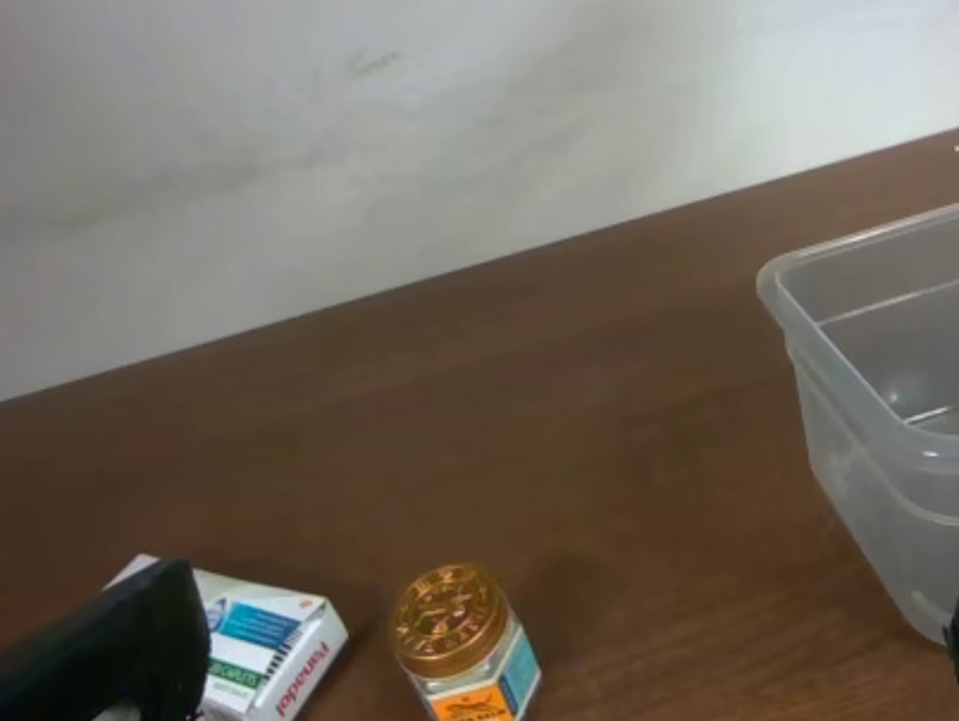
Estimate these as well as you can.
(1) Fingertip proximity: the yellow label at (471,712) or the box at (275,626)? Answer in a sentence.
Solution: The yellow label sits closer.
(2) From the wrist cam's point of view, where is the jar at (459,633) relative to the gripper's aim, horizontally and vertically? Answer in a sentence.
Solution: Correction is 4.2 centimetres left and 13.1 centimetres down.
(3) How far ahead along the tool axis is the jar at (459,633) from the TCP? Tell me briefly.
Solution: The jar at (459,633): 11.2 centimetres.
